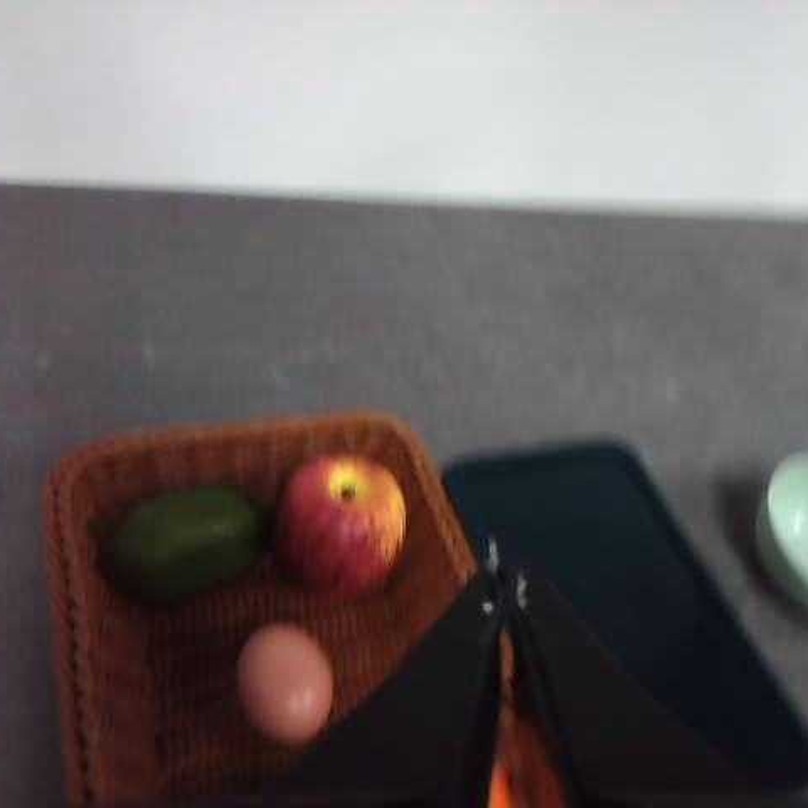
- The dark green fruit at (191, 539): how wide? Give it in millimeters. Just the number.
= 54
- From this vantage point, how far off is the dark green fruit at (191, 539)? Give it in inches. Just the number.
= 15.3
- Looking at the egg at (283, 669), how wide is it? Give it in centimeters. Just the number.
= 4.4
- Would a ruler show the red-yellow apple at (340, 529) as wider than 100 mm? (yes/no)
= no
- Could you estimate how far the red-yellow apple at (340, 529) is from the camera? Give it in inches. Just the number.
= 15.7
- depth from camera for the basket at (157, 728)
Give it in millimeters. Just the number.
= 372
